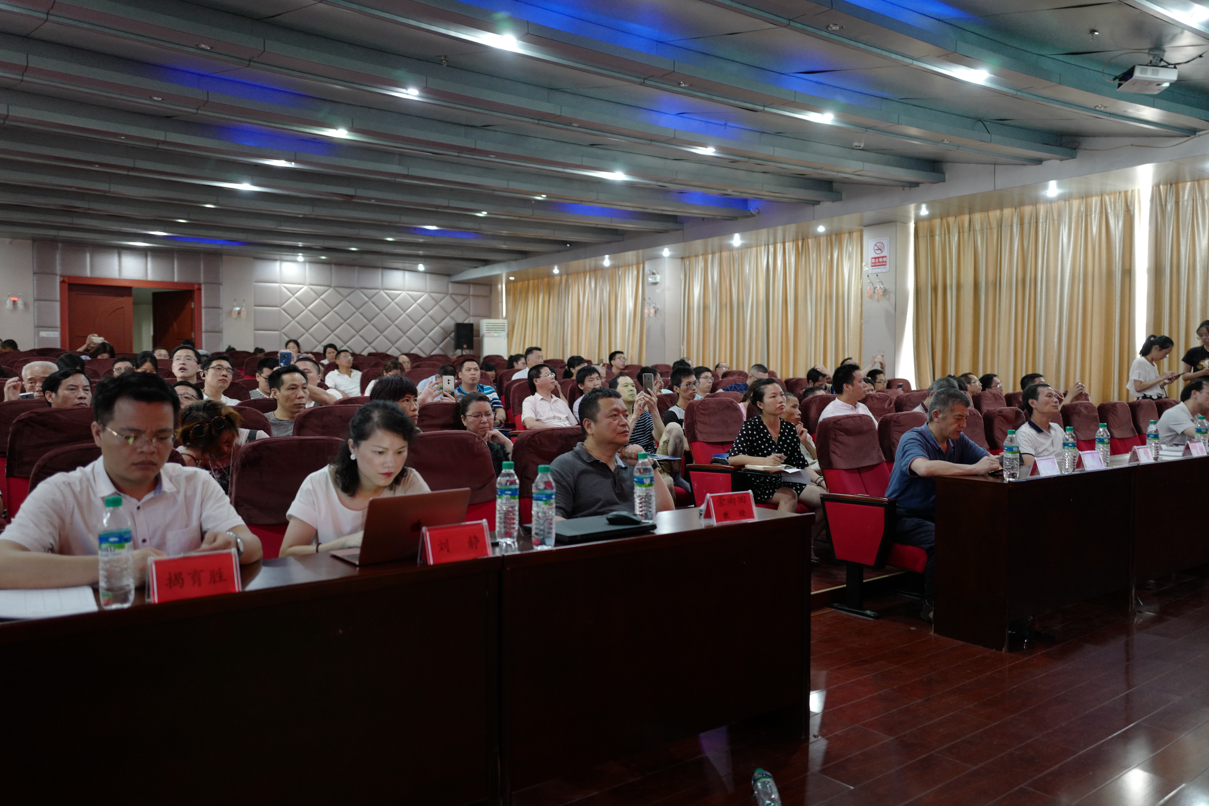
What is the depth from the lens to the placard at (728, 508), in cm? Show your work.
Edges: (701, 508), (754, 503)
Physical span across the view: about 17.3 cm
Apparent span = sqrt((754 - 701)^2 + (508 - 503)^2) = 53 px
Focal length: about 940 px
Distance = focal length * physical span / apparent span = 940 * 17.3 / 53 = 306.8 cm
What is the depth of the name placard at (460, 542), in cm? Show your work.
Edges: (420, 546), (489, 538)
Physical span across the view: about 17.9 cm
Apparent span = sqrt((489 - 420)^2 + (546 - 538)^2) = 69 px
Distance = focal length * physical span / apparent span = 940 * 17.9 / 69 = 243.9 cm
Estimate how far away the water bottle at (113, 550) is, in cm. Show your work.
Edges: (114, 493), (119, 607)
Physical span across the view: about 23.4 cm
Apparent span = sqrt((119 - 114)^2 + (607 - 493)^2) = 114 px
Distance = focal length * physical span / apparent span = 940 * 23.4 / 114 = 192.9 cm
